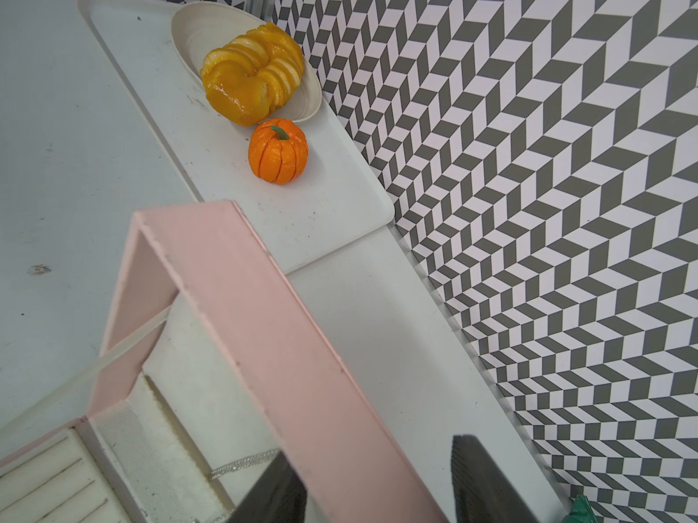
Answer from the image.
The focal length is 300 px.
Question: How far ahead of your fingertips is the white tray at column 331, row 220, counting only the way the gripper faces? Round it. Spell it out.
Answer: Thirty-five centimetres.

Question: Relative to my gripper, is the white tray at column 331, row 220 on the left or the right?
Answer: Left.

